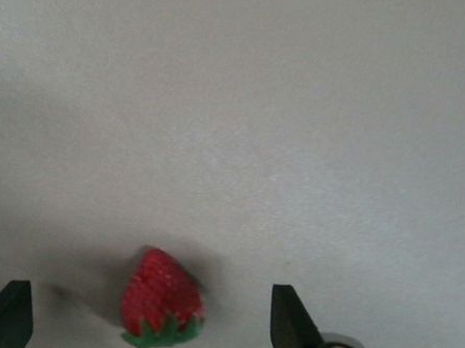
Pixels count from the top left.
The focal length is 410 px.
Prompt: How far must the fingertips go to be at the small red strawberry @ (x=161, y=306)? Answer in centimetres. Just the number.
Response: 1.8

